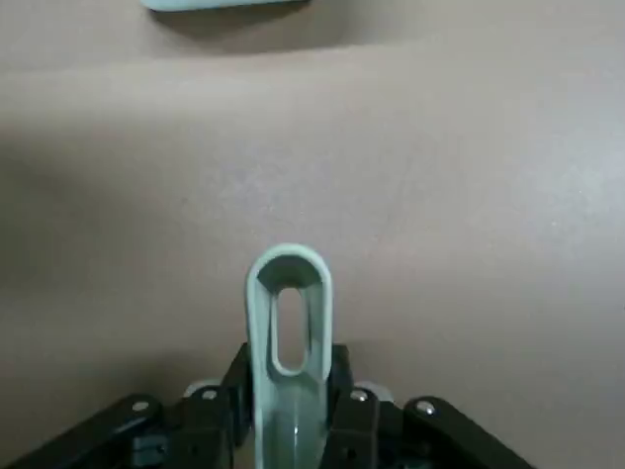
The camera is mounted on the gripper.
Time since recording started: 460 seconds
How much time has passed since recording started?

460 seconds

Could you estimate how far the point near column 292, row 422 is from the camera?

13.3 cm.

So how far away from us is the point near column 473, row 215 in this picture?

24.2 cm.

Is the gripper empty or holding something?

Holding something

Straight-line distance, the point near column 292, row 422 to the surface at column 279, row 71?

23.0 cm.

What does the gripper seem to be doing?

Gripping a pale green handle

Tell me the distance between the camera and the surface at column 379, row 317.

22.8 cm.

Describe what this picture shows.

A black gripper holds a pale green plastic piece with a long slot in it above a plain beige-brown surface, and the edge of another pale greenish-blue object shows at the top.

